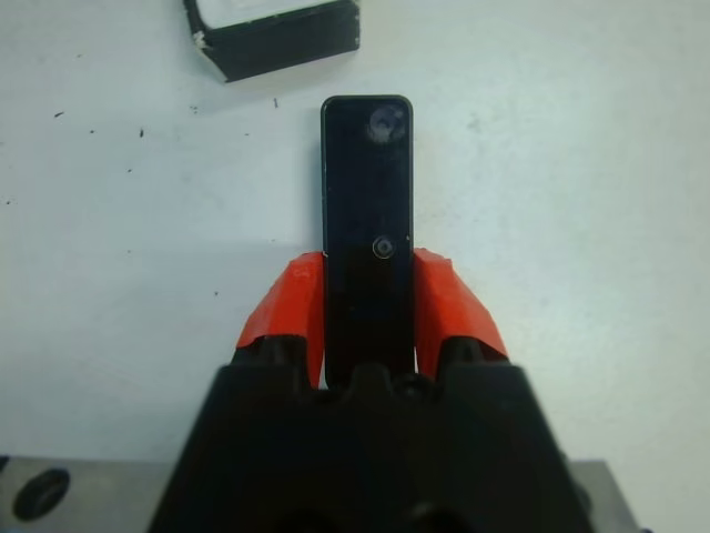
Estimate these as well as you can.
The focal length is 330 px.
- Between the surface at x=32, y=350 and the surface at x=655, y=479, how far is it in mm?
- 232 millimetres
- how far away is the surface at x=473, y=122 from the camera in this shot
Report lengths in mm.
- 114 millimetres
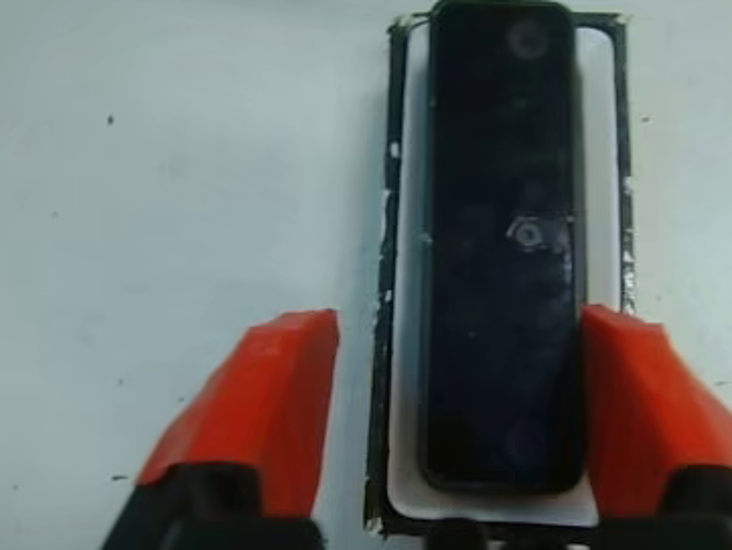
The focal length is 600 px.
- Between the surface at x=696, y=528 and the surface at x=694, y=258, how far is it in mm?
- 93 millimetres
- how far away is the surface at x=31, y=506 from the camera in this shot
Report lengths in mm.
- 137 millimetres
